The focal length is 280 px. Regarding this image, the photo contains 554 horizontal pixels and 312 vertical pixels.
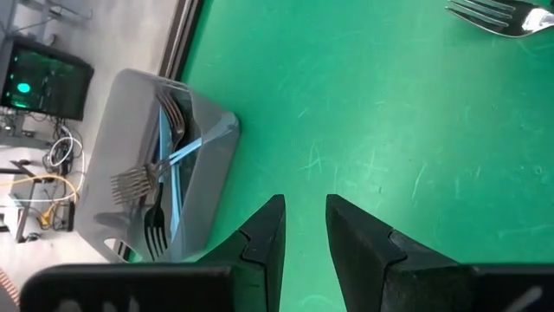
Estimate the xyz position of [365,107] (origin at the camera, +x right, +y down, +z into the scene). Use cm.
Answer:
(7.9, -4.7, 25.7)

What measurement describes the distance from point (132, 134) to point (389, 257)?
0.354 m

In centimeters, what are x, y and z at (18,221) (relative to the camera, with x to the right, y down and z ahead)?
(-224.0, 53.7, 238.1)

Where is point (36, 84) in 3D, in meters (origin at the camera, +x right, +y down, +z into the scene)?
(-1.793, -0.547, 2.047)

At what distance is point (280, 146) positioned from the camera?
299 mm

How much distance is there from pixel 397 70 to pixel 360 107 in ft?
0.146

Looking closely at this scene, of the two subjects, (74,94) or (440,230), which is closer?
(440,230)

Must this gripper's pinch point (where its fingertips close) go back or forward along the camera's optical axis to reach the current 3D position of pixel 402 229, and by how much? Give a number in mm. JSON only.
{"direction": "forward", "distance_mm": 120}

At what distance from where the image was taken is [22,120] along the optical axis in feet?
7.651

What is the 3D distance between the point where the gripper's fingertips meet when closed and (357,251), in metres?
0.037

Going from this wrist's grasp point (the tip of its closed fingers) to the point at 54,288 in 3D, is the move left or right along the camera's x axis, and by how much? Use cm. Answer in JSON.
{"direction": "left", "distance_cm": 3.9}

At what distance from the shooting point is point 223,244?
6.7cm

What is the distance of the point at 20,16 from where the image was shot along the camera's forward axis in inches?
93.22

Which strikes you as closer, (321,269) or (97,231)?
(321,269)

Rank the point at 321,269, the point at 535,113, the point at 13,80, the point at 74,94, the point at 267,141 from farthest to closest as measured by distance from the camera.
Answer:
the point at 74,94
the point at 13,80
the point at 267,141
the point at 321,269
the point at 535,113

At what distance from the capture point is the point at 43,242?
7.878 feet

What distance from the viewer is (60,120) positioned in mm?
2388

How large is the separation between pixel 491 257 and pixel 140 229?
339 millimetres

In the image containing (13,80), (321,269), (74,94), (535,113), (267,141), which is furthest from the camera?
(74,94)

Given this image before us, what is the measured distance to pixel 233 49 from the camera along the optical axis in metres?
0.345

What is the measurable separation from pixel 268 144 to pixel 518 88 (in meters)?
0.216

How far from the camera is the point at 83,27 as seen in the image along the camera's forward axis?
93.31 inches

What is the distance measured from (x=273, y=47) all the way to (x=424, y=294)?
309mm

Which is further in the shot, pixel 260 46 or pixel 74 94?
pixel 74 94

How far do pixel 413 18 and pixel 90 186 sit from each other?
15.46 inches

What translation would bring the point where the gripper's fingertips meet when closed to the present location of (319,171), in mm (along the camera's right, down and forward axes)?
(29, -7, 163)
